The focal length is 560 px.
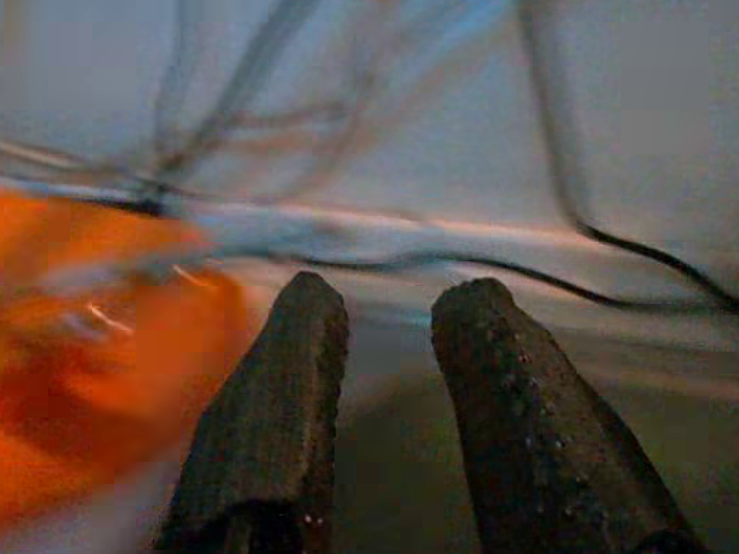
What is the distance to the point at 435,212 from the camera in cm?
39.2

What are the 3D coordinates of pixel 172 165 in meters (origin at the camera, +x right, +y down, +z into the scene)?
(-0.147, -0.083, 0.408)

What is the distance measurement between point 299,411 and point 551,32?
0.327m

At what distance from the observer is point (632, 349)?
314 millimetres

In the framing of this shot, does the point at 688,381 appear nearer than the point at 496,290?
No

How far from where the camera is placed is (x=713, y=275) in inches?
13.90

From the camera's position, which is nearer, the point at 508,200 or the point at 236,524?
the point at 236,524

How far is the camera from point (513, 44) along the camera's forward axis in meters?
0.333

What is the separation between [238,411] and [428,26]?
0.323 metres

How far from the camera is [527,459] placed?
6.7 cm

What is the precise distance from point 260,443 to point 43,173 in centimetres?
46.1

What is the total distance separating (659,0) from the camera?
0.313 metres

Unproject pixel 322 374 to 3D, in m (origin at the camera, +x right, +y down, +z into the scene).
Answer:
(-0.007, 0.014, 0.078)

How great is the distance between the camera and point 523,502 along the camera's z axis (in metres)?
0.067

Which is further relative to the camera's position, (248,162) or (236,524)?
(248,162)

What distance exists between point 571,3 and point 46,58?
36.8 cm

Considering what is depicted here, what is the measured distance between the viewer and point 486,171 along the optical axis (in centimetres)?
37.4
